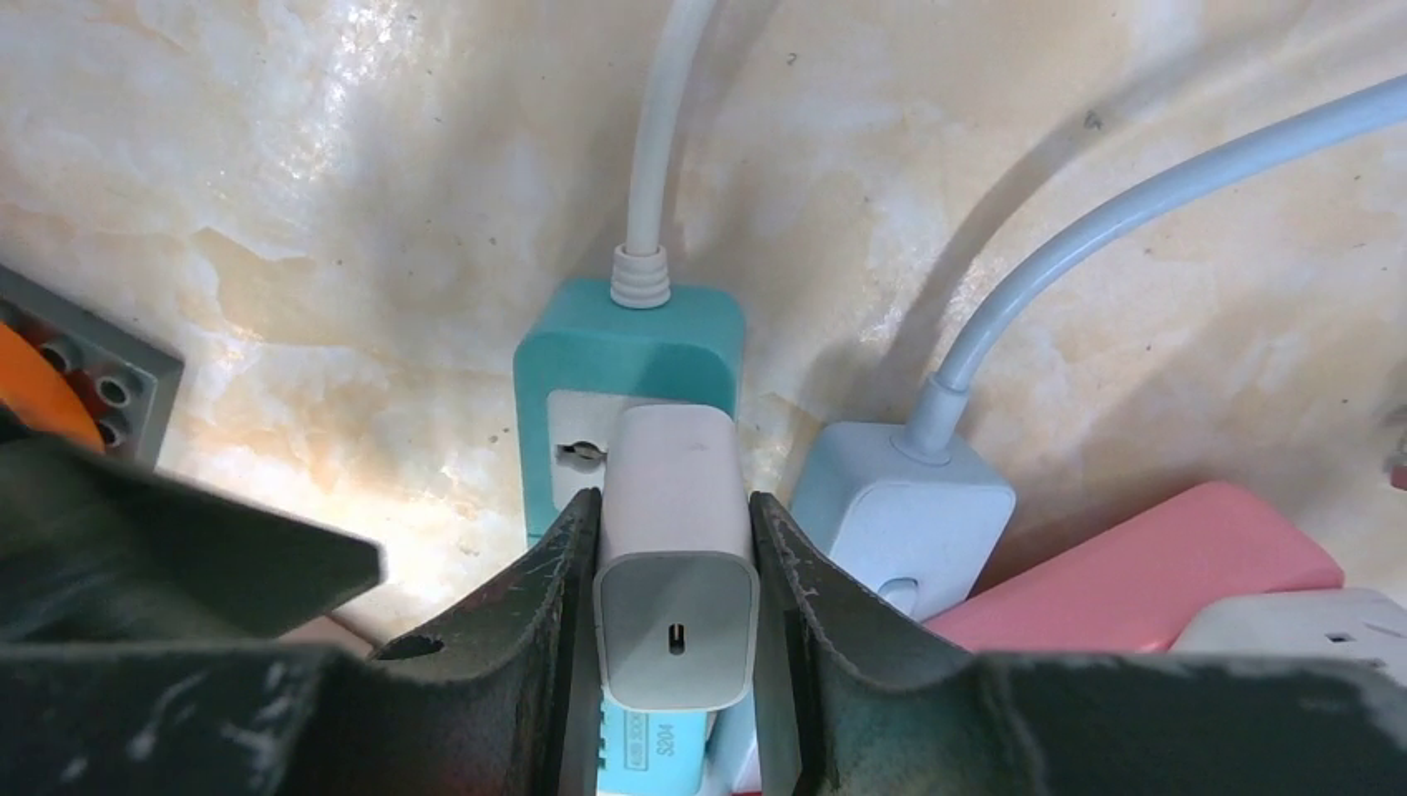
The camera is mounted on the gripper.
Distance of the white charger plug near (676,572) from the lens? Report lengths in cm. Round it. around 11 centimetres
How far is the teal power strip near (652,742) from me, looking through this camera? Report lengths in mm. around 210 millimetres
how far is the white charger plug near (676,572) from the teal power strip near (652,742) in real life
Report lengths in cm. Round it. around 12 centimetres
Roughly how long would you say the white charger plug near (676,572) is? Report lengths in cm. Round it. around 6 centimetres
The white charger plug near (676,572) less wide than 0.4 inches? no
